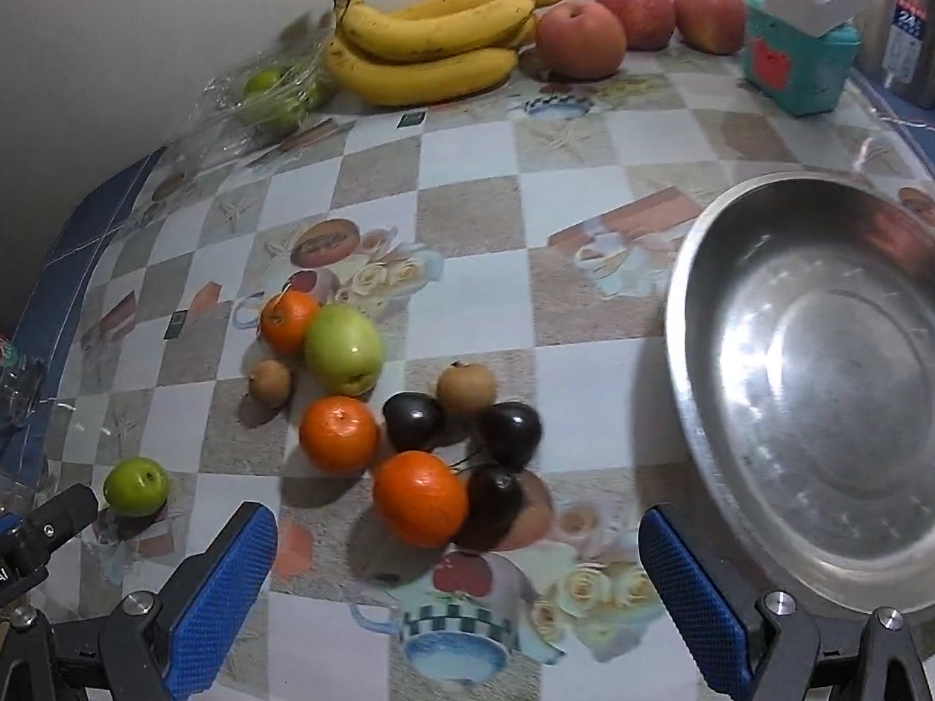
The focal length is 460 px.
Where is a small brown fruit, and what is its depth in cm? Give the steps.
Position in the image: (466, 389)
Opposite edges: (436, 389), (496, 389)
Size in pixels = 496 - 436 = 60 px
Physical size ≈ 2.7 cm
Depth = focal length * physical size / size in pixels = 460 * 2.7 / 60 = 20.7 cm
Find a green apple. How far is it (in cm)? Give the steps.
Position in the image: (343, 346)
Opposite edges: (337, 394), (350, 306)
Size in pixels = sqrt((350 - 337)^2 + (394 - 306)^2) = 89 px
Physical size ≈ 4.5 cm
Depth = focal length * physical size / size in pixels = 460 * 4.5 / 89 = 23.3 cm
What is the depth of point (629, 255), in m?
0.229
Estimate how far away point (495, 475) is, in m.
0.180
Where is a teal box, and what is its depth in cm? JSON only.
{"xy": [773, 57], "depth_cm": 21.7}
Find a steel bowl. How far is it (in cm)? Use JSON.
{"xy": [843, 383], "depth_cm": 16.9}
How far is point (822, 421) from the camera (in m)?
0.167
